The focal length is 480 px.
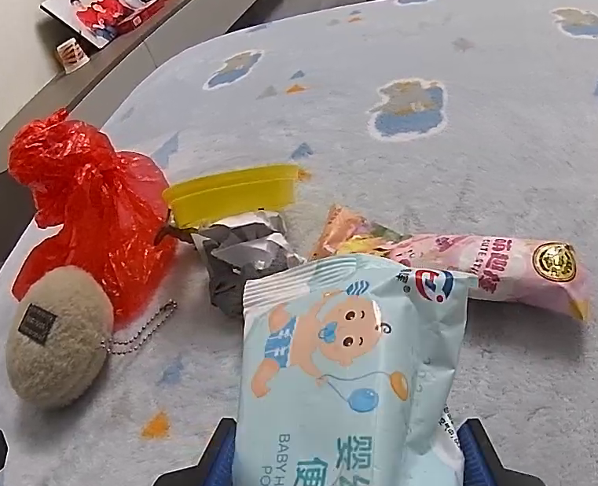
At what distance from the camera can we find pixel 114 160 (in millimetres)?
273

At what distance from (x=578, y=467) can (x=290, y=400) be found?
0.109 m

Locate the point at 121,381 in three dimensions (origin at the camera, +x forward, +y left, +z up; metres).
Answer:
(0.230, 0.093, -0.068)

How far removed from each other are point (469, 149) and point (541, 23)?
23.4 centimetres

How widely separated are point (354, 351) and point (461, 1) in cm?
50.4

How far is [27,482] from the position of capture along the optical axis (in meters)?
0.202

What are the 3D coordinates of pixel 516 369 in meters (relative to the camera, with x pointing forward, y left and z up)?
(0.168, -0.084, -0.047)

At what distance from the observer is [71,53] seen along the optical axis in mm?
1117

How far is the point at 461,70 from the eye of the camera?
35.2 centimetres

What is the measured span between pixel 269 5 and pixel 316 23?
6.818 feet

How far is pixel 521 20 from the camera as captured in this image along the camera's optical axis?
1.318 ft

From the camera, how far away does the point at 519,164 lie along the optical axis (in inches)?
9.90

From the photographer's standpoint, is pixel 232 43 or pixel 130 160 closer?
pixel 130 160

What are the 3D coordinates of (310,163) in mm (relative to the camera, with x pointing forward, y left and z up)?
(311, -7, 51)

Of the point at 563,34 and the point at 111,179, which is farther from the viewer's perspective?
the point at 563,34

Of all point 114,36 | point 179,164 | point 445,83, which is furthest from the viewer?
point 114,36

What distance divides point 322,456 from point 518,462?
0.303ft

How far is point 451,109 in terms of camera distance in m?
0.312

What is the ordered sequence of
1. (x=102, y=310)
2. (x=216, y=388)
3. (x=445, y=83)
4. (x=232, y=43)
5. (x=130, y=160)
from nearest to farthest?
(x=216, y=388) → (x=102, y=310) → (x=130, y=160) → (x=445, y=83) → (x=232, y=43)

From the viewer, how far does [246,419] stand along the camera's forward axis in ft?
0.355

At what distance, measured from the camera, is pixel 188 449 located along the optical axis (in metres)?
0.190

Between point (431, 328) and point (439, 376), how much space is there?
1.2 cm
